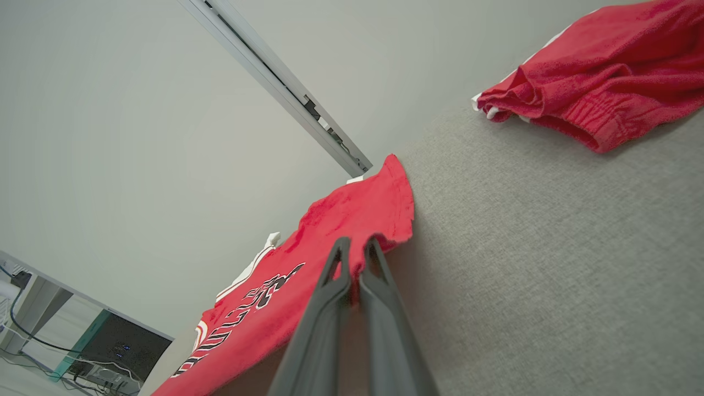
As the crow flies, the surface at column 137, row 379 to the surface at column 87, row 187 is 957 millimetres.
The distance of the surface at column 207, row 269 from the surface at column 160, row 219 is about 211 millimetres.
The distance from the surface at column 224, row 83 to the surface at column 259, row 184 is 257 millimetres.
